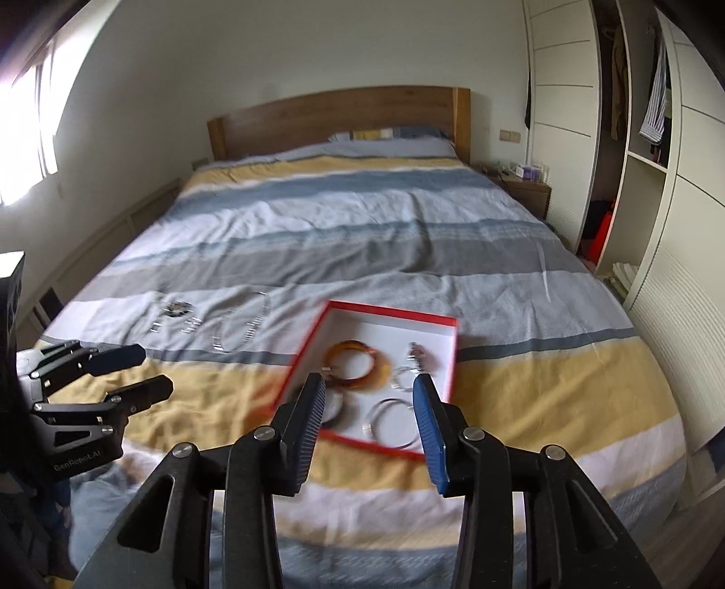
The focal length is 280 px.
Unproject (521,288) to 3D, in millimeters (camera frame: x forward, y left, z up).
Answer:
(476, -290, 39)

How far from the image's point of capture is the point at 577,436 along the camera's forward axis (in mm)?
255

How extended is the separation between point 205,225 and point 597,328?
48.14 inches

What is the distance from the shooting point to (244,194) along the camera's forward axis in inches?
46.27

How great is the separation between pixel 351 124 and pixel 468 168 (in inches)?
33.98

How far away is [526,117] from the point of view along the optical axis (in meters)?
1.42

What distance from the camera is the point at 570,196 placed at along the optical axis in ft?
4.01

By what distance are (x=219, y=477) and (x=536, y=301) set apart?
521mm

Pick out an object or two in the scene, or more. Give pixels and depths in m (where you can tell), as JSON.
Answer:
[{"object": "nightstand", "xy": [526, 186], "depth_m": 1.441}, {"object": "wooden headboard", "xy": [335, 118], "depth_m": 1.525}, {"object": "window", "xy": [26, 127]}]

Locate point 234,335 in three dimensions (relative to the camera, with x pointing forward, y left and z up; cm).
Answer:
(45.3, 23.7, -4.6)

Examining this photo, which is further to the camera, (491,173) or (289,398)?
(491,173)

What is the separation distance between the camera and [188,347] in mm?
429

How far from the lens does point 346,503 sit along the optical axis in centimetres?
23.6

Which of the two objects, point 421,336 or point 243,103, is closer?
point 421,336

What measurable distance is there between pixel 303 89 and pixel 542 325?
1952mm

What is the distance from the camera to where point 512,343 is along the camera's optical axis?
0.38 m

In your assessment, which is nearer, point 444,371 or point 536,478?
point 536,478

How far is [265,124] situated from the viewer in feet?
5.04
